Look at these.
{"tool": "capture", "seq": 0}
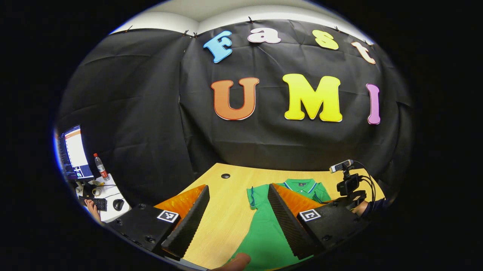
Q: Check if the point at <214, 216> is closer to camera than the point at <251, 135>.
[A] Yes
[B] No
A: A
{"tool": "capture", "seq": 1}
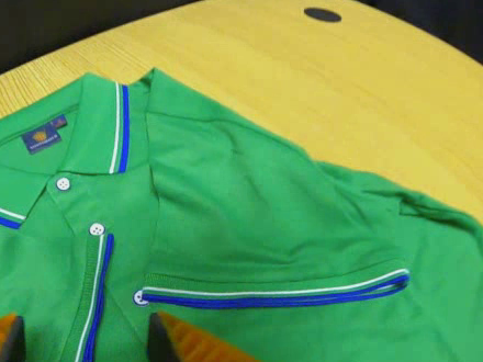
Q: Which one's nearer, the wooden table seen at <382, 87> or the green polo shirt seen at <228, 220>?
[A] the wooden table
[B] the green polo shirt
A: B
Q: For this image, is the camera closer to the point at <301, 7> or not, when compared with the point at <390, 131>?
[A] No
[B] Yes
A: A
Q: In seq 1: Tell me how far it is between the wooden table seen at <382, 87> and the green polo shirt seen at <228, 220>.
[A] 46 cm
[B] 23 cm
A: B
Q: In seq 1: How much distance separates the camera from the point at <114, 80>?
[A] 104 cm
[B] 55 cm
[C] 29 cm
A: C
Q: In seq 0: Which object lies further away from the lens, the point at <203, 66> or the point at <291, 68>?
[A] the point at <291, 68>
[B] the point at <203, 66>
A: B
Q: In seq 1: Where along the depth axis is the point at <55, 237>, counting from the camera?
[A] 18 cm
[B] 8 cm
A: A
